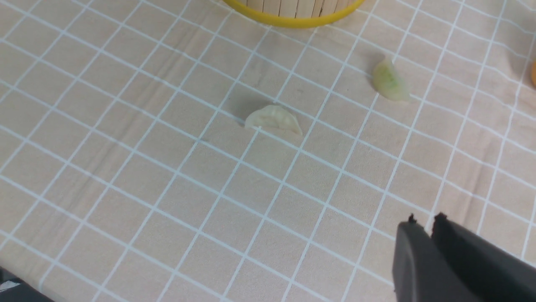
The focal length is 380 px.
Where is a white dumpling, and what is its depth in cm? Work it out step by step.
Pixel: (270, 116)
Endpoints: (250, 114), (297, 121)
Apparent span = √((297 - 250)² + (121 - 114)²) = 48 px
Actual span ≈ 4.9 cm
Distance = focal length · actual span / apparent span = 380 · 4.9 / 48 = 38.8 cm
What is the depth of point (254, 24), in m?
0.454
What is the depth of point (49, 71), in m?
0.412
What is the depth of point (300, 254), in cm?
36.4
